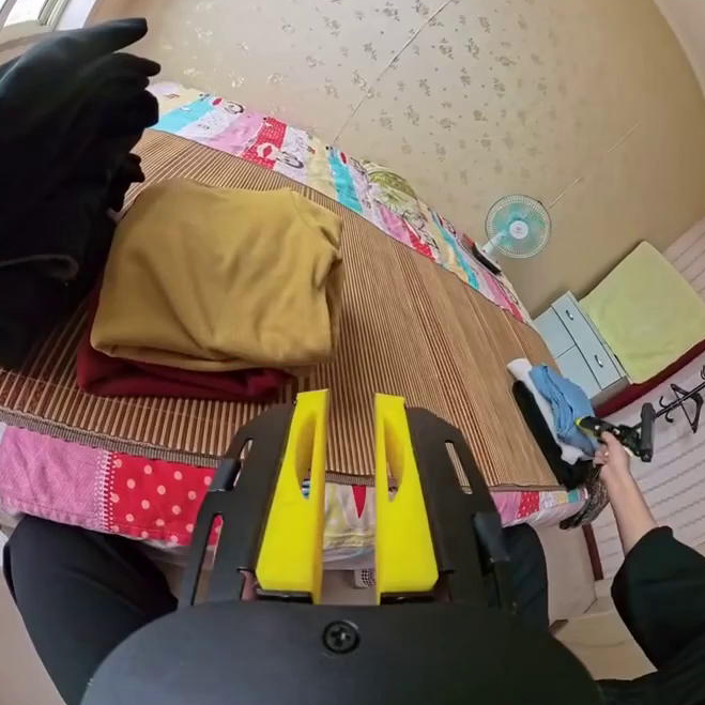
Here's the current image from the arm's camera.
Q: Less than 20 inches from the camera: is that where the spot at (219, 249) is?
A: Yes
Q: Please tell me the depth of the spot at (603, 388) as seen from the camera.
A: 77.8 inches
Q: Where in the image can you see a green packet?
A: Not found
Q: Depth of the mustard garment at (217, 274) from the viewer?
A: 13.1 inches
